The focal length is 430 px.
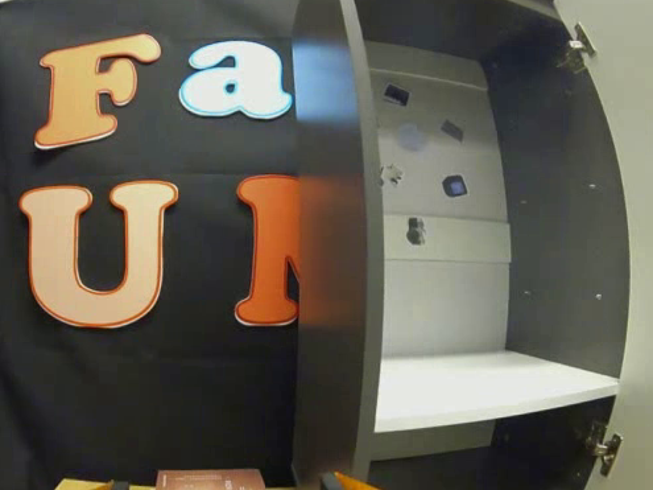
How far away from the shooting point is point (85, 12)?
750 mm

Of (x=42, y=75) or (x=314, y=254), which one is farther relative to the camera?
(x=42, y=75)

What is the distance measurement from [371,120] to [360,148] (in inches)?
1.21

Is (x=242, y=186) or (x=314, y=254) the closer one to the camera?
(x=314, y=254)

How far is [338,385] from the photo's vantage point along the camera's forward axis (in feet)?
1.308

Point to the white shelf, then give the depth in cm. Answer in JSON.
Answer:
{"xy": [487, 388], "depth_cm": 41.7}

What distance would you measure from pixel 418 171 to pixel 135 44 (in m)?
0.663

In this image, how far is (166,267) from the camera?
70.1cm

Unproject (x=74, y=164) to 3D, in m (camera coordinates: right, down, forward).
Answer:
(-0.468, -0.191, 0.690)

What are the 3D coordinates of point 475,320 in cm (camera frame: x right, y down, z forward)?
(25.5, 13.3, 66.8)

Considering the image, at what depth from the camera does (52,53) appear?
2.326ft

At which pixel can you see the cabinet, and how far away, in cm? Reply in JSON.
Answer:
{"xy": [330, 251], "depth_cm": 46.7}

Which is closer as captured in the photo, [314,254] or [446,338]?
[314,254]

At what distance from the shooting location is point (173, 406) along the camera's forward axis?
2.242 ft

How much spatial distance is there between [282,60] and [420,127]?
0.344m

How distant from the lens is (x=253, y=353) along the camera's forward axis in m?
0.716

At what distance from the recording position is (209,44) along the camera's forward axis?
801 millimetres

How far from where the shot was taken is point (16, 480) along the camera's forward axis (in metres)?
0.588

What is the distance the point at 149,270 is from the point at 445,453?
0.628 meters
